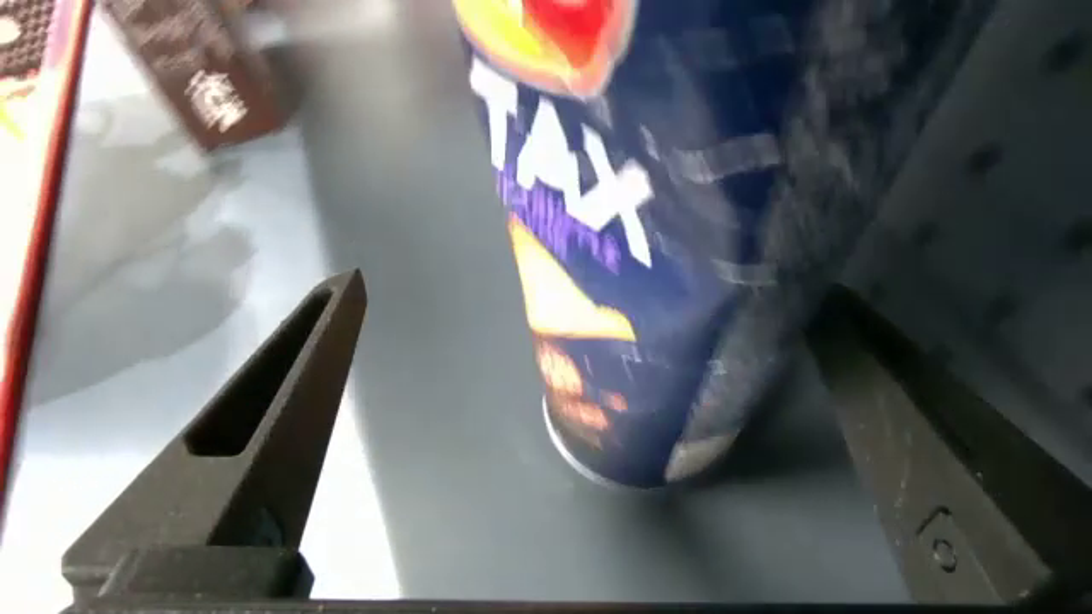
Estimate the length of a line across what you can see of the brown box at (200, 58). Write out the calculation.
Real size ~ 4.6 cm
Edge pixels: (158, 86), (238, 34)
Apparent size = sqrt((238 - 158)**2 + (86 - 34)**2) = 95 px
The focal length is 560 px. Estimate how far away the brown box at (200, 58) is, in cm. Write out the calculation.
Distance = focal length * real size / apparent size = 560 * 4.6 / 95 = 27.1 cm
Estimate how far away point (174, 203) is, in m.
0.279
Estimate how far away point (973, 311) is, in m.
0.141
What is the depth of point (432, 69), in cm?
32.0
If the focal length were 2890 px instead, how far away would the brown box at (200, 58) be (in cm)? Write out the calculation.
Distance = focal length * real size / apparent size = 2890 * 4.6 / 95 = 139.9 cm
